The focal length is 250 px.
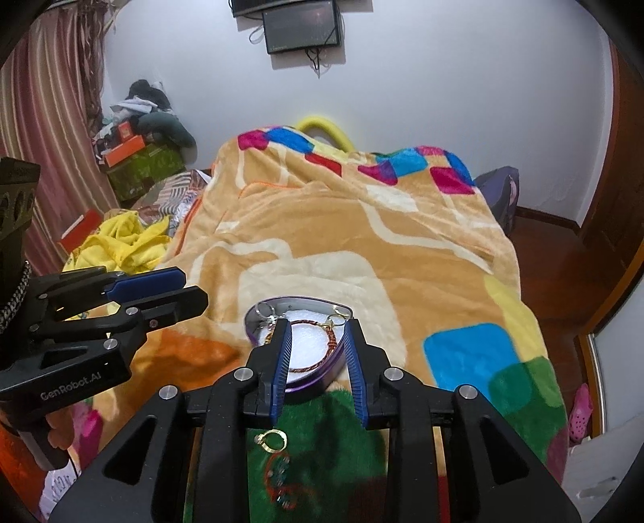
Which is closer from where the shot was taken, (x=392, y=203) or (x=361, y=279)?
(x=361, y=279)

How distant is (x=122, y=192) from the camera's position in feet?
4.457

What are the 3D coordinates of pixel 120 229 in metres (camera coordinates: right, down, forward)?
(-0.566, -0.109, 0.562)

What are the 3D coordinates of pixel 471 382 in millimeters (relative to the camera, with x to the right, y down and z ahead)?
(141, 103, 171)

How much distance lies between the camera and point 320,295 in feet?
0.913

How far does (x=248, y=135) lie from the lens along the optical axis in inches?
24.61

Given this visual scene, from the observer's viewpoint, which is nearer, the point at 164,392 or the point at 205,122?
the point at 164,392

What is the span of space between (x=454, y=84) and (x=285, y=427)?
1.541 meters

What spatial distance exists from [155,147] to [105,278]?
1706 millimetres

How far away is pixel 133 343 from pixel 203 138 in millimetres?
1831

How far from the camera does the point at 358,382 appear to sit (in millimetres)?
81

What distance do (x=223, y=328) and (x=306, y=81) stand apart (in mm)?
1409

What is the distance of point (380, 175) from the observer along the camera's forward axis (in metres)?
0.672

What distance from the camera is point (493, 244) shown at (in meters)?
0.418

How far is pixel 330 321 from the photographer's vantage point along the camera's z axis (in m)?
0.228

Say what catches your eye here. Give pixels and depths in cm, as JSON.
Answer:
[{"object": "blanket", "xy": [362, 241], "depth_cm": 31.8}, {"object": "heart-shaped tin", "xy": [300, 346], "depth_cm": 21.1}]

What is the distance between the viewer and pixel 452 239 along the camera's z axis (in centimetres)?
43.4

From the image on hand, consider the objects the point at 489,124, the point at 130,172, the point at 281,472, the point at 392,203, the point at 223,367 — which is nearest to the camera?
the point at 281,472
